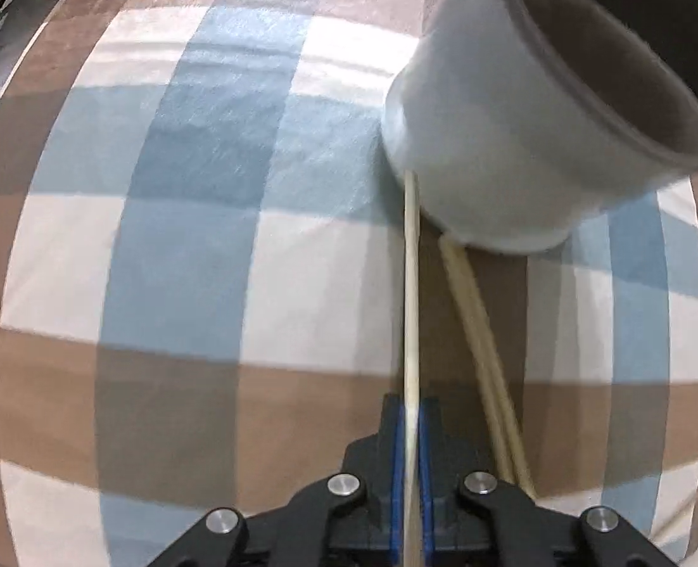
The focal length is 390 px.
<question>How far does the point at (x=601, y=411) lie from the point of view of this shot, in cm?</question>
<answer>The depth is 12.8 cm.</answer>
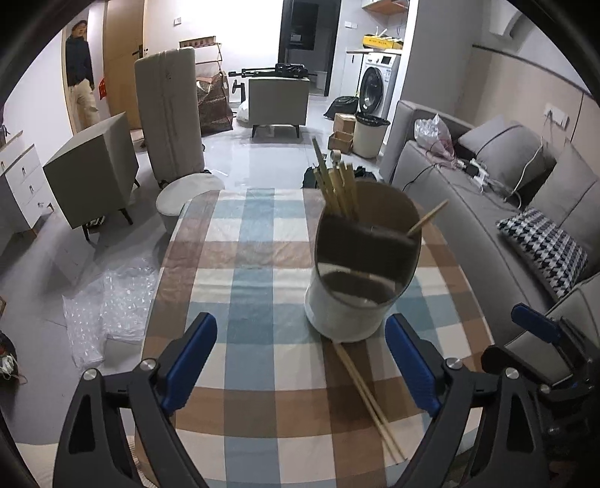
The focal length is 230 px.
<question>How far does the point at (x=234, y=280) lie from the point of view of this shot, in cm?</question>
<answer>The depth is 34.8 cm.</answer>
